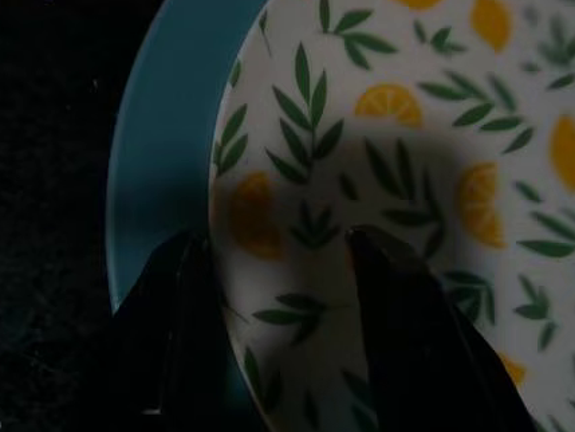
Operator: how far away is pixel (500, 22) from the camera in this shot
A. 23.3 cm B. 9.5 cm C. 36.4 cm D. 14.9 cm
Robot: D
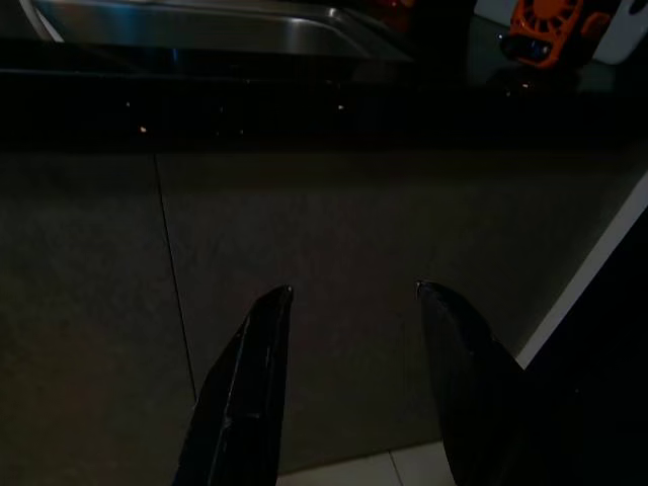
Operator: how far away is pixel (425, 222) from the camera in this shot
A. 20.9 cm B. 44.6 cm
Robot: B
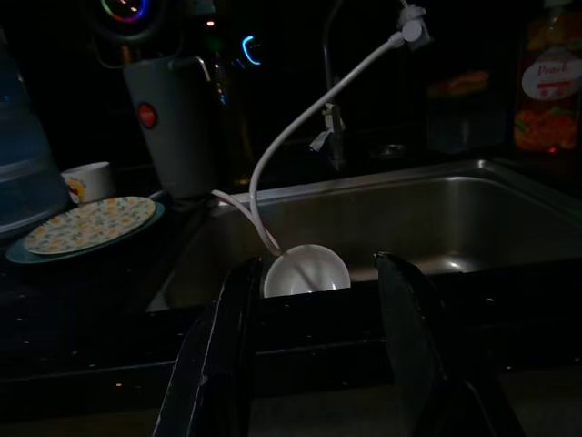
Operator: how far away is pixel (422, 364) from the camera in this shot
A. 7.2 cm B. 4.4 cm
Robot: A
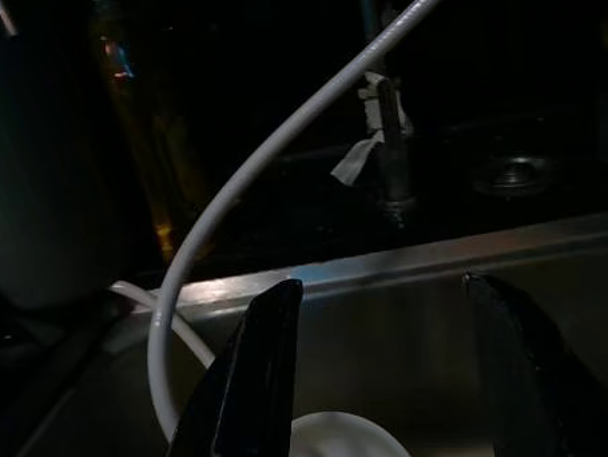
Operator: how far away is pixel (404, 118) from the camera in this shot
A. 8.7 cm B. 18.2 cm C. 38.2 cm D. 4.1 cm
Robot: C
